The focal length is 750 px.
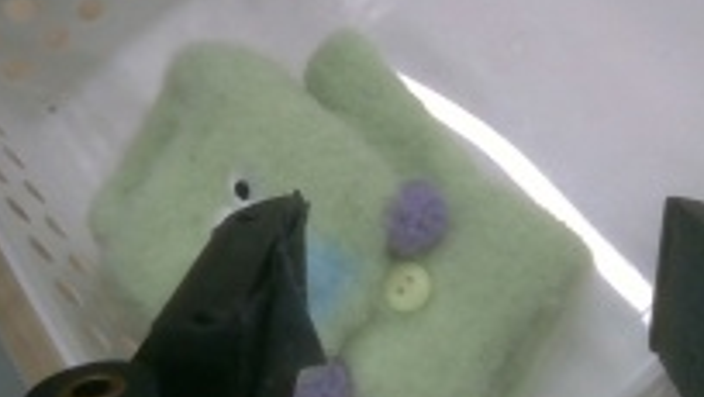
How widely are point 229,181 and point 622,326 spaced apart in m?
0.106

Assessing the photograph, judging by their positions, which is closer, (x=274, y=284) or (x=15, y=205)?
(x=274, y=284)

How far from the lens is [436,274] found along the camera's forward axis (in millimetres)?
169

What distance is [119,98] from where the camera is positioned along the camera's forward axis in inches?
10.22

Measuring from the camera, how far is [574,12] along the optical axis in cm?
22.8

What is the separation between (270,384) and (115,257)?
11.1 centimetres

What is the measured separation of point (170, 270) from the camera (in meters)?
0.173

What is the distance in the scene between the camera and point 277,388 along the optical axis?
8.2cm

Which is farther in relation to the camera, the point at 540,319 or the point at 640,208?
the point at 640,208

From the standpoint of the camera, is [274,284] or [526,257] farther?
[526,257]

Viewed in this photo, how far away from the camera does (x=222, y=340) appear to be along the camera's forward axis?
0.069 m

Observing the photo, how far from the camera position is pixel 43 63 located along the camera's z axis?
0.828 feet

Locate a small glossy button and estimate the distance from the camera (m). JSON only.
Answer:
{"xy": [408, 288], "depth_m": 0.169}

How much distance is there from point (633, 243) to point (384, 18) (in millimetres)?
107

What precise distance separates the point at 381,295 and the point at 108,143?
0.127 metres

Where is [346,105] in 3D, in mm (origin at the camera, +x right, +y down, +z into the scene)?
(-1, -23, 185)

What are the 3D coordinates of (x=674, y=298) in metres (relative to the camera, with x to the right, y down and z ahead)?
(0.042, 0.013, 0.093)

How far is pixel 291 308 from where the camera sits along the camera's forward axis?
3.48 inches
